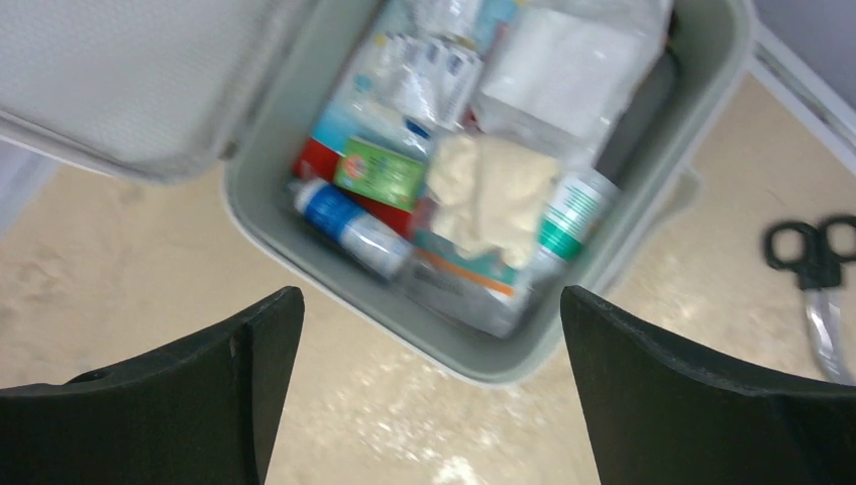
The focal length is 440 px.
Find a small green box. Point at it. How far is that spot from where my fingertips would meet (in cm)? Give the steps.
Where the fingertips would meet: pixel (431, 294), depth ≈ 15.0 cm
Small green box: pixel (379, 174), depth ≈ 29.6 cm
Forward = object depth − fingertip depth = 29.6 − 15.0 = 14.6 cm
Right of the fingertips ≈ -3.7 cm
Down from the fingertips ≈ -6.6 cm
Straight-line distance = √(forward² + right² + down²) = √(14.6² + (-3.7)² + (-6.6)²) = 16.4 cm
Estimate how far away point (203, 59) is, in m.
0.226
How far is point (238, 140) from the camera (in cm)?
25.6
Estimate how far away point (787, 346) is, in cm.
29.6
